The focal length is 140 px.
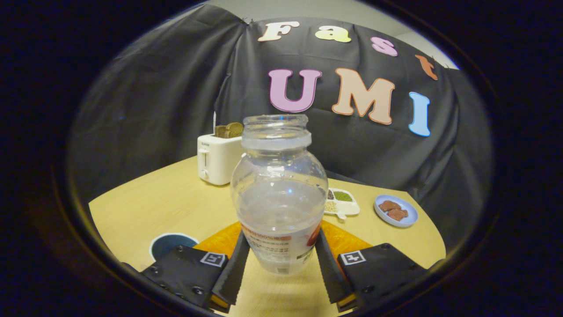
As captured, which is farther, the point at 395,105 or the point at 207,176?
the point at 395,105

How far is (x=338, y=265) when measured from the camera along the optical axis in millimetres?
62

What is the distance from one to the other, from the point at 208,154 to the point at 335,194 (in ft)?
1.35

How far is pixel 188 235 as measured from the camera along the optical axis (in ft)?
0.69

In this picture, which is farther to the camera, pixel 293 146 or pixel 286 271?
pixel 286 271

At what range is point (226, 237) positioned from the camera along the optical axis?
0.10 metres

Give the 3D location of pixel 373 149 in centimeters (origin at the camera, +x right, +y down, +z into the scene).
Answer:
(44.7, -8.5, 63.3)

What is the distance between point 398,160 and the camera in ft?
1.91

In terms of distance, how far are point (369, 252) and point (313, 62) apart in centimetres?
93.8

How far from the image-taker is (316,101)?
687 millimetres

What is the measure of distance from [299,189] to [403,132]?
793 mm

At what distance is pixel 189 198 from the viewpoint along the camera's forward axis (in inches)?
13.19

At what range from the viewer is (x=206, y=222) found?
10.49 inches

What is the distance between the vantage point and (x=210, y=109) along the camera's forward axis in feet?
2.66

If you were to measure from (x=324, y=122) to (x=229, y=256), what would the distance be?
74.2cm

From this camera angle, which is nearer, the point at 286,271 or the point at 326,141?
the point at 286,271

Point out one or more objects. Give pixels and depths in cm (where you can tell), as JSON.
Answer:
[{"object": "uncapped clear bottle", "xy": [278, 193]}, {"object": "blue plate", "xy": [409, 219]}, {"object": "dark round coaster", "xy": [169, 244]}, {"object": "sectioned dish", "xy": [343, 202], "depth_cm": 38.0}, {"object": "counter", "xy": [167, 207], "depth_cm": 26.8}, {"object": "white toaster", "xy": [216, 161], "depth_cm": 38.8}]

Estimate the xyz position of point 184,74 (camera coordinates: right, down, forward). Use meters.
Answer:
(-0.587, -0.599, 0.510)
